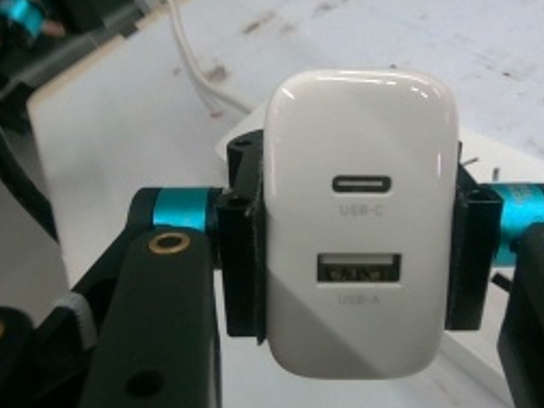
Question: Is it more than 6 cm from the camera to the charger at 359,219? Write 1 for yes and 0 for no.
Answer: 1

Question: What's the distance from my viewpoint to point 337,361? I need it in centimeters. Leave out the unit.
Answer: 8.8

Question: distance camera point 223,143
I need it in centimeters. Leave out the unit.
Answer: 30.0

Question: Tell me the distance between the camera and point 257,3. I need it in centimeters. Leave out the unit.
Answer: 45.5

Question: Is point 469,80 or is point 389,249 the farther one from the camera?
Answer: point 469,80

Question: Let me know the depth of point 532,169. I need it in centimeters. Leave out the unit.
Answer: 19.2

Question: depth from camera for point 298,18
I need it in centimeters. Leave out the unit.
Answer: 40.7

